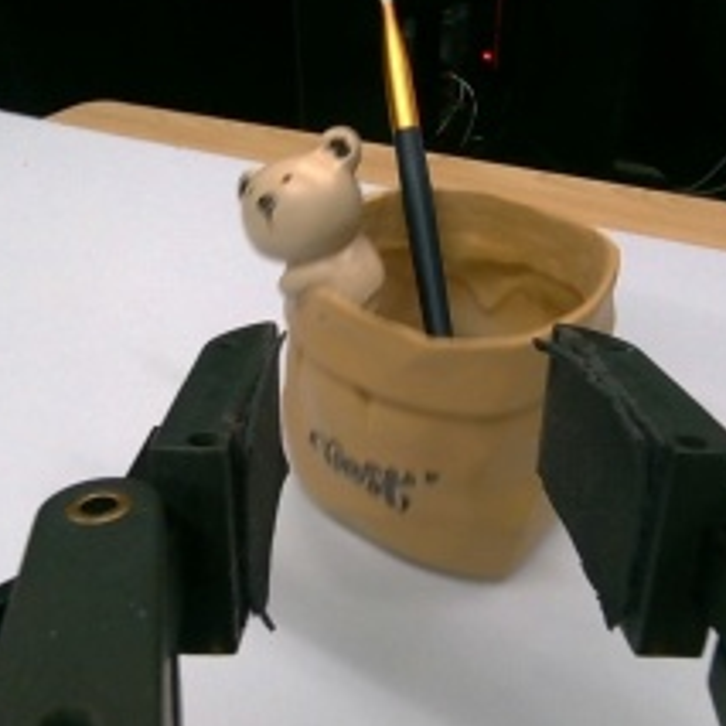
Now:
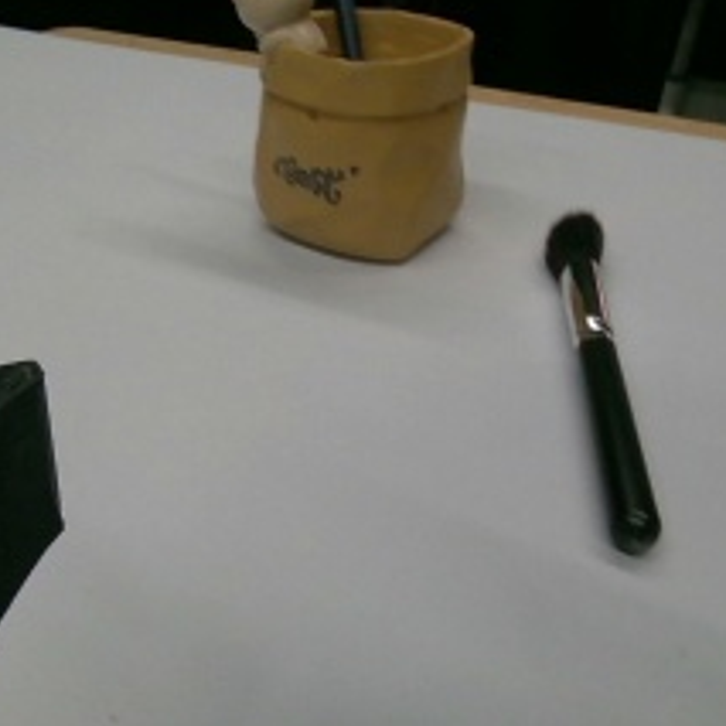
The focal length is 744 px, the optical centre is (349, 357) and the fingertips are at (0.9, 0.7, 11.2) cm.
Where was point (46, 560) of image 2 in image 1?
out of view
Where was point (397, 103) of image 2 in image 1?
[496, 399]
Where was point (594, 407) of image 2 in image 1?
out of view
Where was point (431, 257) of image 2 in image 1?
[541, 569]
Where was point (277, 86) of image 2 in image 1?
[309, 344]
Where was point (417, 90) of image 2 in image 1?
[529, 377]
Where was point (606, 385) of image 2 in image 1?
out of view
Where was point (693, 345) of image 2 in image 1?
out of view
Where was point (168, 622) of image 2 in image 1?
out of view
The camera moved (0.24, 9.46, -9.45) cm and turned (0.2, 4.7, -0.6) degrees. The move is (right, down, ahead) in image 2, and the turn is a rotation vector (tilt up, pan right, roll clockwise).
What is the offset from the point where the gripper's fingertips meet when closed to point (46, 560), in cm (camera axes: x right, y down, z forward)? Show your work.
Match in image 1: out of view, so can't triangulate
Depth by eye ≈ 17.7 cm
Right of the camera = (x - centre x) × depth / focal length = (46 - 349) × 17.7 / 744 = -7.2 cm
Down from the camera = (y - centre y) × depth / focal length = (560 - 357) × 17.7 / 744 = 4.8 cm
From the fingertips = (right, down, depth) - fingertips = (-7.2, 4.8, 17.7) - (0.9, 0.7, 11.2) = (-8.1, 4.1, 6.5) cm
Between the fingers? no
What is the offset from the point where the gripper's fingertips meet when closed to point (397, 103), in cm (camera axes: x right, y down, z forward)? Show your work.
Match in image 1: (496, 399)
Lens distortion: small
Without the rotation = (496, 399) rotated by (-0.2, -4.7, 0.6) degrees = (433, 402)
Parallax in y = 402 - 103 = 299 px
Pixels from centre = 402 - 357 = 45 px
Depth = (focal length × move down - pixels from centre × move ahead) / parallax = (744 × 9.46 - 45 × (-9.45)) / 299 = (7038.24 - (-425.25)) / 299 = 7463.49 / 299 = 25.0 cm
Right of the camera = (x - centre x) × depth / focal length = (397 - 349) × 25.0 / 744 = 1.6 cm
Down from the camera = (y - centre y) × depth / focal length = (103 - 357) × 25.0 / 744 = -8.5 cm
From the fingertips = (right, down, depth) - fingertips = (1.6, -8.5, 25.0) - (0.9, 0.7, 11.2) = (0.7, -9.2, 13.8) cm
Between the fingers? no
